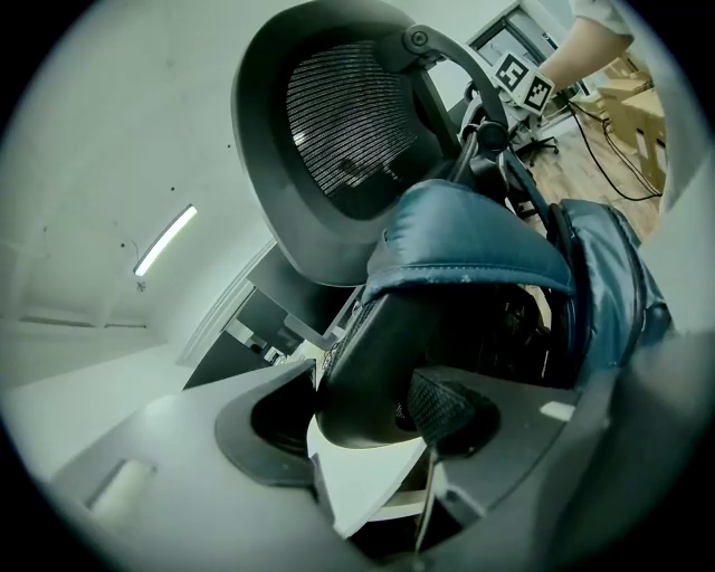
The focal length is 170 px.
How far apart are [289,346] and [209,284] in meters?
2.88

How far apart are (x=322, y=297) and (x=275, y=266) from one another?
0.567 feet

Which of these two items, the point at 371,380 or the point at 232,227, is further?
the point at 232,227

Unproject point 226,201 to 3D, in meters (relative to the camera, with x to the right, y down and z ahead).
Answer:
(-2.242, -1.385, 2.249)

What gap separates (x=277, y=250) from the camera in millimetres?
493

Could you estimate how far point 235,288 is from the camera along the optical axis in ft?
8.51

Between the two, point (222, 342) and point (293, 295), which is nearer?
point (293, 295)

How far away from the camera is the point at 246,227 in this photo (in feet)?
8.63

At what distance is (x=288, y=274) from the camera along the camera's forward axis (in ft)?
1.60

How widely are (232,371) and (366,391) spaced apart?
95.5 centimetres

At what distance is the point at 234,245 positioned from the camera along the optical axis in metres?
2.56

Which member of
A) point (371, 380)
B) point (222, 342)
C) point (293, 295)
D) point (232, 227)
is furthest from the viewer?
point (232, 227)

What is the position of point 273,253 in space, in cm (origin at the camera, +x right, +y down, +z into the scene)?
(-26.7, -9.5, 48.7)

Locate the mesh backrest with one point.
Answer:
(334, 122)

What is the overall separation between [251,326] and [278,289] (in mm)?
470

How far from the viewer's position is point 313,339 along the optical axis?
0.66m

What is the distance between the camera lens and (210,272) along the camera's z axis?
2.45 m

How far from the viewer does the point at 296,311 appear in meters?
0.47
